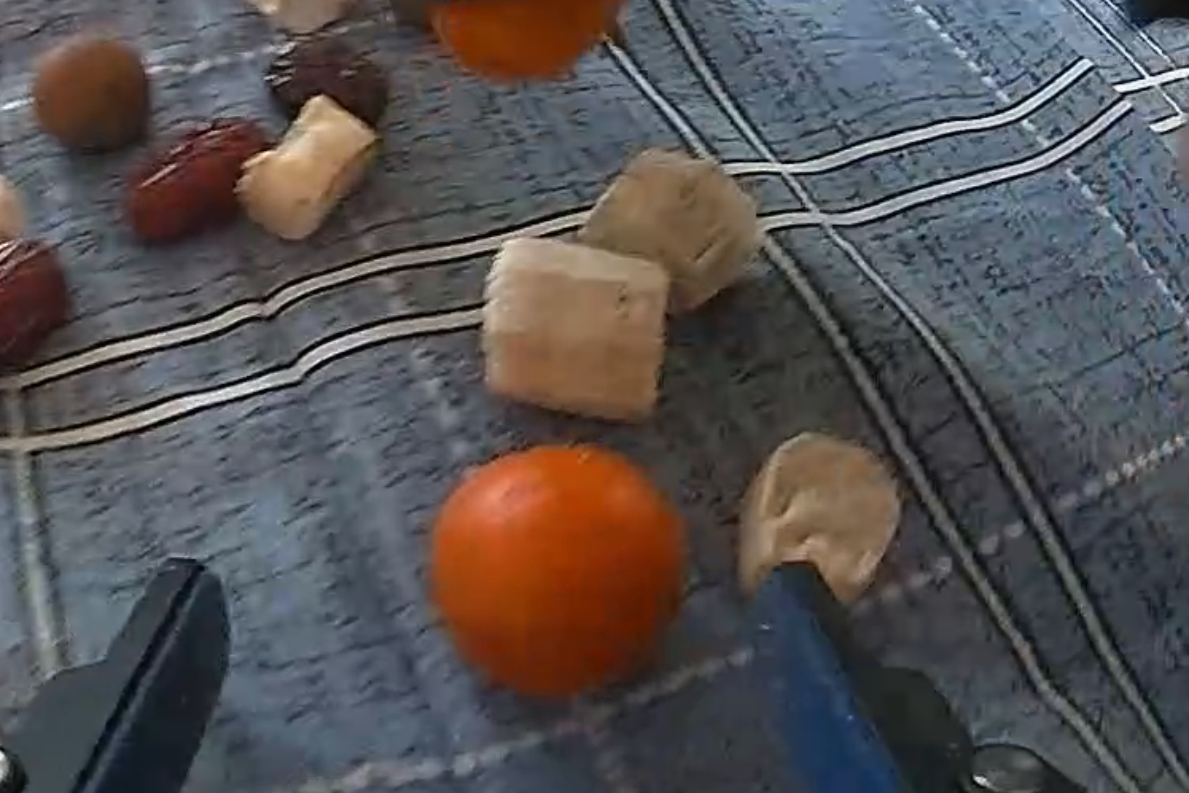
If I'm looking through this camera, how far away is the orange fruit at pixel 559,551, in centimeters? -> 11.9
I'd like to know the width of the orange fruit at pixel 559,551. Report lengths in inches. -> 1.3
